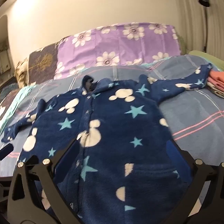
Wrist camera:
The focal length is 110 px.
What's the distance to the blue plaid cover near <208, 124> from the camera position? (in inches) 7.5 inches
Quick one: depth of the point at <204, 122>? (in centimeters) 19.9 centimeters
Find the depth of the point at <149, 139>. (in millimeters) 205 millimeters
